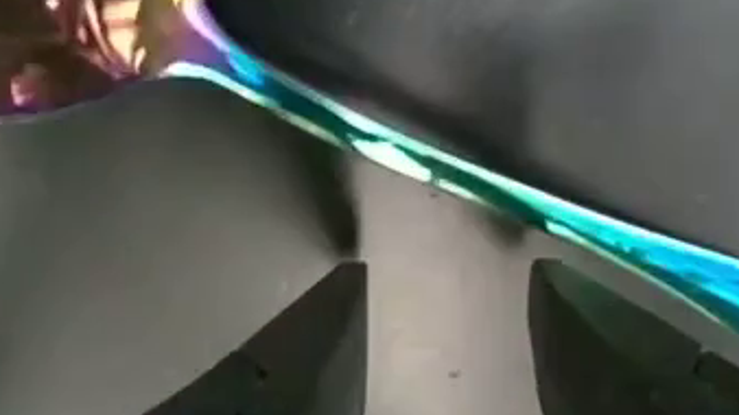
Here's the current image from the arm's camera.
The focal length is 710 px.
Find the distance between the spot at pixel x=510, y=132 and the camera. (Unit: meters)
approximately 0.106 meters
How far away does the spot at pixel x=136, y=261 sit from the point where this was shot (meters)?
approximately 0.115 meters
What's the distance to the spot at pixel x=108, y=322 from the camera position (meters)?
approximately 0.121 meters
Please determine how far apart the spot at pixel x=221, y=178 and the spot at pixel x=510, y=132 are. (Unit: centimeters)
approximately 4.4 centimeters
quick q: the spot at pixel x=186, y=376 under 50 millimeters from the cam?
no
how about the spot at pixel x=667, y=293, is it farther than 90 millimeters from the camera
yes
